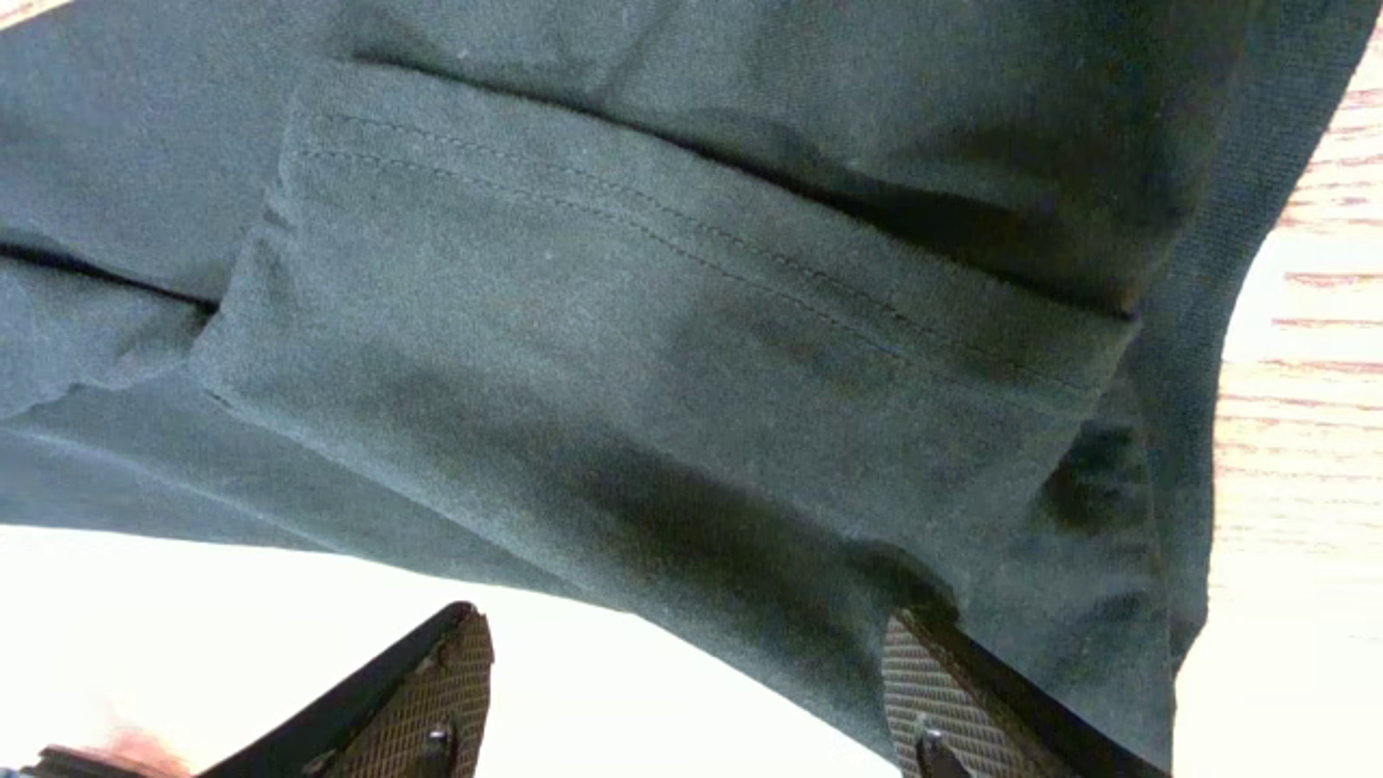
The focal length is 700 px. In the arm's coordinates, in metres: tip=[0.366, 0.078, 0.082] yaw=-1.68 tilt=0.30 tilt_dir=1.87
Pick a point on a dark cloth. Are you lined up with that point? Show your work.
Dark cloth: pixel (612, 303)
Spot straight below the gripper: (773, 390)
Offset right in the picture ≈ -0.037 m
Offset up in the picture ≈ 0.014 m
Picture right, in the arm's axes = (cos(yaw), sin(yaw)) = (cos(-1.68), sin(-1.68)) = (-0.109, -0.994)
Picture up, in the arm's axes = (-sin(yaw), cos(yaw)) = (0.994, -0.109)
Move = offset right × picture right + offset up × picture up = -0.037 × (-0.109, -0.994) + 0.014 × (0.994, -0.109) = (0.018, 0.035) m
Target = tip + move = (0.366, 0.078) + (0.018, 0.035) = (0.384, 0.113) m
Length of the move = √(0.018² + 0.035²) = 0.039 m
Lined up (within 0.02 m)? 0.039 ≥ 0.02, so no
